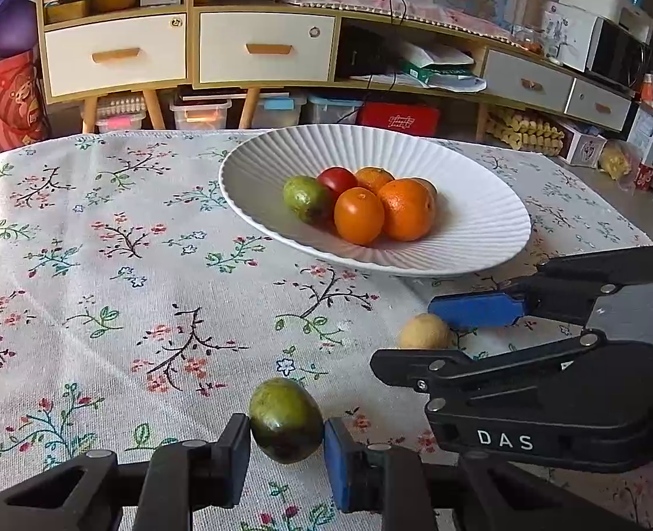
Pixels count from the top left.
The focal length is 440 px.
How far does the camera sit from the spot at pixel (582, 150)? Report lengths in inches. 63 in
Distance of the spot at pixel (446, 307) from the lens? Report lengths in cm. 22 cm
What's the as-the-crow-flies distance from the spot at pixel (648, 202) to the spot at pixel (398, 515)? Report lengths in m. 2.17 m
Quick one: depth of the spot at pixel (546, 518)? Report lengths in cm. 6 cm
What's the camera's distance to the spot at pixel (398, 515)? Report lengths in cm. 7 cm
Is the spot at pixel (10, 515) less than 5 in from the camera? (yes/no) yes
